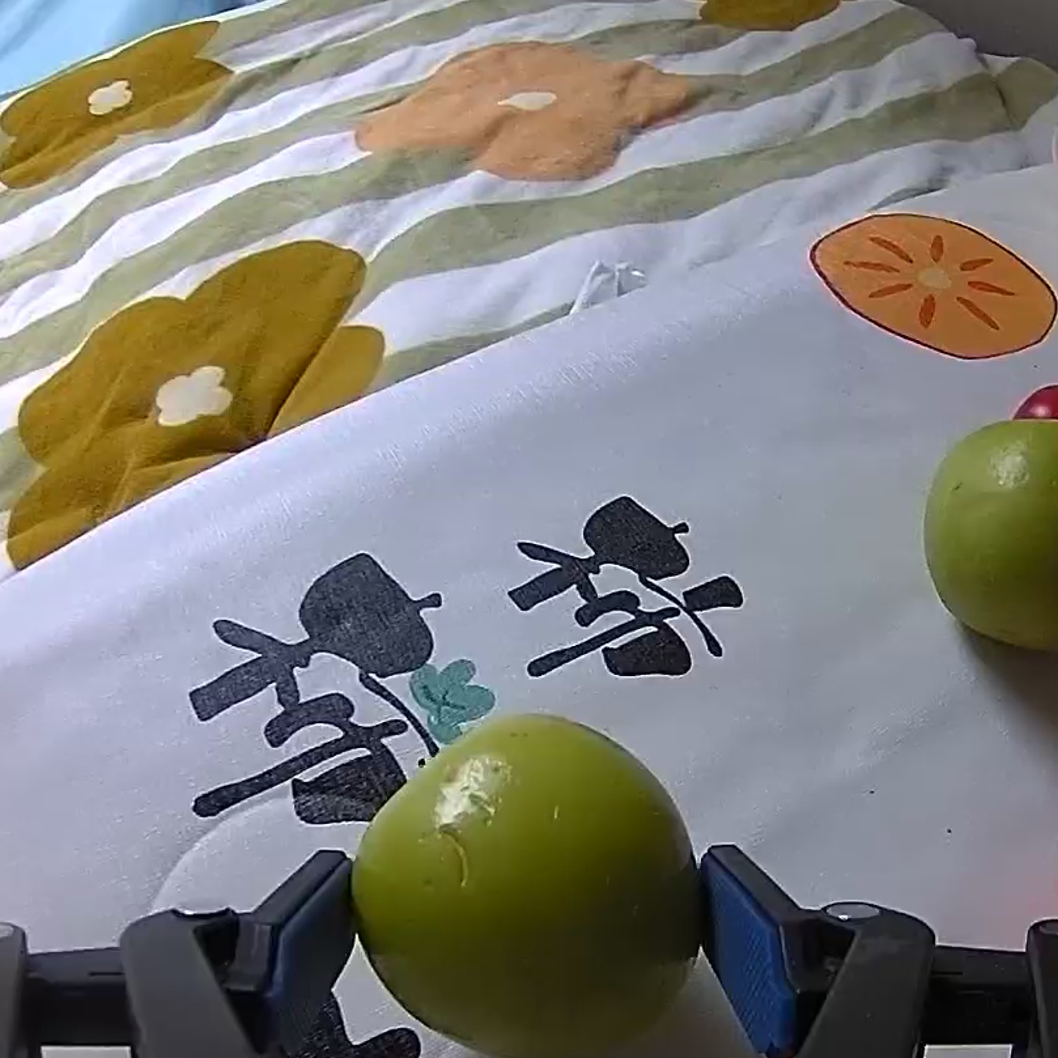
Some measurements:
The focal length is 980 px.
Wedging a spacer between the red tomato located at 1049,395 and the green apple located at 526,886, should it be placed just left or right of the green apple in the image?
Right.
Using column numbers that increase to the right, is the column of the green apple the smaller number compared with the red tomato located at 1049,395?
Yes.
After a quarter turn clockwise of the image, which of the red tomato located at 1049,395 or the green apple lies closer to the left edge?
The green apple.
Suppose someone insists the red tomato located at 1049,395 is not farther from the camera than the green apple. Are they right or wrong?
Wrong.
